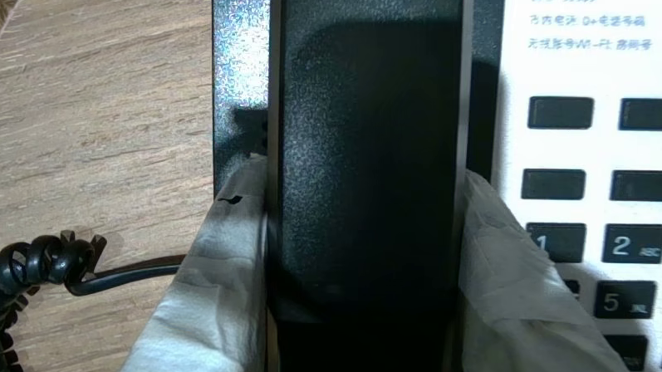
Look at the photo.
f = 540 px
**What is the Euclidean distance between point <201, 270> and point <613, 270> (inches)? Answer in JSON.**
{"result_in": 4.2}

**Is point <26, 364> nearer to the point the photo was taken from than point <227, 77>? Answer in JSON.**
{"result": false}

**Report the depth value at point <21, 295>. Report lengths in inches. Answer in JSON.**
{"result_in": 7.1}

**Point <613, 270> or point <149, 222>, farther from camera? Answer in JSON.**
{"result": "point <149, 222>"}

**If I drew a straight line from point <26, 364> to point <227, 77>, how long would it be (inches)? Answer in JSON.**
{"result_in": 5.5}

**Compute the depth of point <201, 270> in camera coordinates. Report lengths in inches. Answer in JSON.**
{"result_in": 3.1}

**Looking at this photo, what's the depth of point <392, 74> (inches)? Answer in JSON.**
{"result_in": 3.5}

